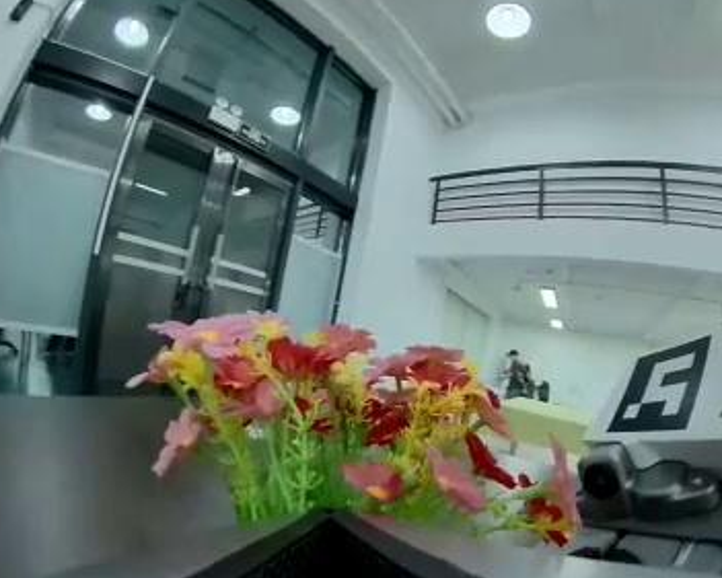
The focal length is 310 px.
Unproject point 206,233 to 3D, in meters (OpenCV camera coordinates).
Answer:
(-1.305, -0.518, 2.523)

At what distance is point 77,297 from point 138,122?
142.7cm

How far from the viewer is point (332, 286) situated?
3783 millimetres

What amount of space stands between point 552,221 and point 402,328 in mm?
2431

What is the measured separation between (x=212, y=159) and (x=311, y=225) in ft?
4.342

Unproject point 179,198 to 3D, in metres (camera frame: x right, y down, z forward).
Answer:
(-1.456, -0.802, 2.346)

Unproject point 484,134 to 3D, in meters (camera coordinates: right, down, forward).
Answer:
(1.931, -2.467, 4.740)

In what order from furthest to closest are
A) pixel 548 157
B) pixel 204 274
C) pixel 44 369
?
pixel 548 157, pixel 204 274, pixel 44 369

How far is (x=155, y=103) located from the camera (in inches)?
81.89

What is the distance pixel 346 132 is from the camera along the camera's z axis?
411.7 centimetres

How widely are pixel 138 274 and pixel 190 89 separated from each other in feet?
5.655

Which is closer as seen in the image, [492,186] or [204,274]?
[204,274]

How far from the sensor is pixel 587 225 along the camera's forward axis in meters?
3.492

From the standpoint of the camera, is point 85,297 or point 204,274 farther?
point 204,274

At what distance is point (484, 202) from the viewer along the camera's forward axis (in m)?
4.418

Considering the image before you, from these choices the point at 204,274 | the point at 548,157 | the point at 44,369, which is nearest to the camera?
the point at 44,369

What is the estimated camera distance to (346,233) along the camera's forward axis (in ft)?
13.023

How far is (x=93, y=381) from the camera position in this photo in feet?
5.684

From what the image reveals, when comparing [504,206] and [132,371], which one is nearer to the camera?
[132,371]

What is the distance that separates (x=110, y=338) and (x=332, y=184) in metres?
2.774

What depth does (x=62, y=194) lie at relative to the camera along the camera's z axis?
1.649 meters

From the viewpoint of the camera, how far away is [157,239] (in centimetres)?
220.6

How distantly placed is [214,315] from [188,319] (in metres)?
0.250
